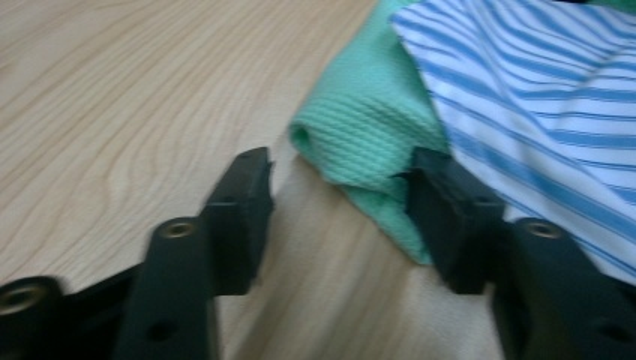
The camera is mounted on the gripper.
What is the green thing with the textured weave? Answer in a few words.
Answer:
A green cloth
Which is farther from the spot the photo was taken from, the point at (39, 42) or the point at (336, 237)? Format: JSON
Answer:
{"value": "point at (39, 42)"}
What's the depth of the point at (189, 126) in this frame in millimeters? Format: JSON
Answer:
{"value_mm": 123}
Please compare the point at (470, 288) and the green cloth @ (360, 143) and say which is nearer to the camera. Format: JSON
Answer:
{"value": "point at (470, 288)"}
What distance separates the point at (594, 168) from the camera in millimeters? Format: JSON
Answer:
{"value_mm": 115}
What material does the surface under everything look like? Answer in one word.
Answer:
Wood
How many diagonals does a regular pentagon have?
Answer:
A regular pentagon has five diagonals.
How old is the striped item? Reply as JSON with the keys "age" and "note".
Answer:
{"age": null, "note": "The photo can't show how old it is."}
